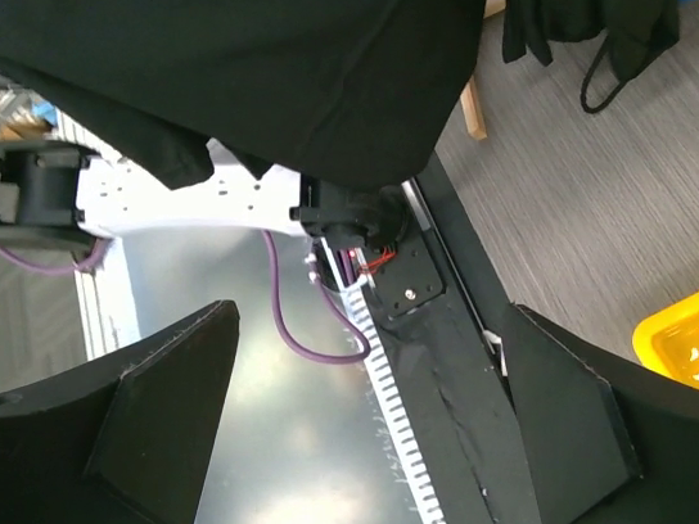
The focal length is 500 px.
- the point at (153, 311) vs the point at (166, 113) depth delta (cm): 47
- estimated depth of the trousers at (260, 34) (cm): 26
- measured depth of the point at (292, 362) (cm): 59
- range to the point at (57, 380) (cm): 9
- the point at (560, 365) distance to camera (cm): 10
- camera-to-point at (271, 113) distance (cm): 29
